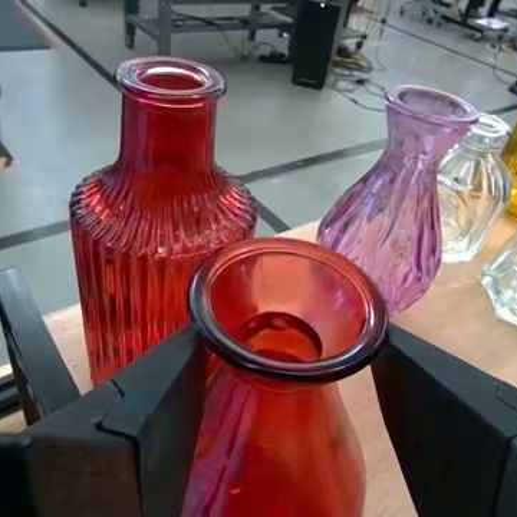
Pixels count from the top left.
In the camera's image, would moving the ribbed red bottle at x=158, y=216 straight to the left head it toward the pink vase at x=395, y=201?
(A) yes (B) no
(B) no
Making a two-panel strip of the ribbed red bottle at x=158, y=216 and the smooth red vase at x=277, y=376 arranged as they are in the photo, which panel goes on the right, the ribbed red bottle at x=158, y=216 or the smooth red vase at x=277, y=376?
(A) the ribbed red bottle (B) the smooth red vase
(B) the smooth red vase
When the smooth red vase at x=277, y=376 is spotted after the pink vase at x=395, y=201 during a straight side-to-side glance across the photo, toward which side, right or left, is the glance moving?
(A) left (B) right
(A) left
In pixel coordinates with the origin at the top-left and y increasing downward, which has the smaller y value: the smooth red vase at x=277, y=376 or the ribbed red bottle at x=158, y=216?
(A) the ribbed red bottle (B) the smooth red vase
(A) the ribbed red bottle
